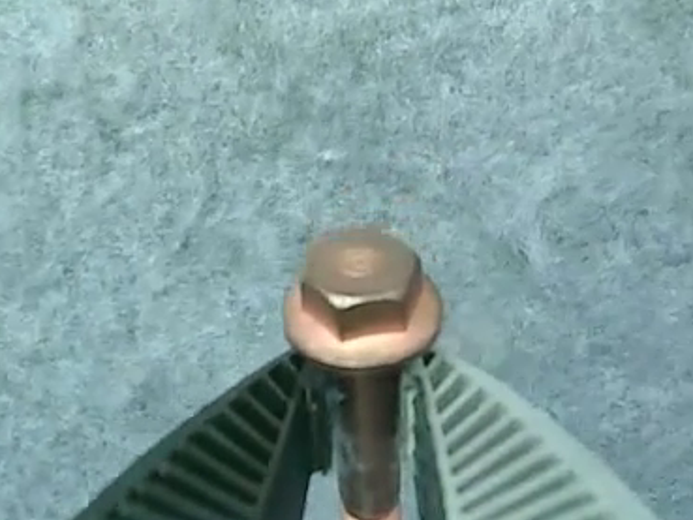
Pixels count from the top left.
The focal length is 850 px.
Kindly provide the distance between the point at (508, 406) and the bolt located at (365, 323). 0.021 meters or so.
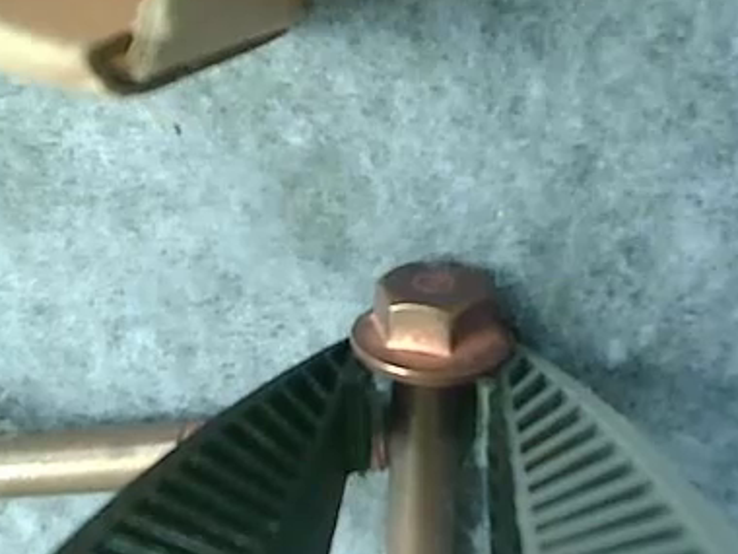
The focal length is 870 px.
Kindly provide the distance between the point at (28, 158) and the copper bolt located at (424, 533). 0.076 meters or so.
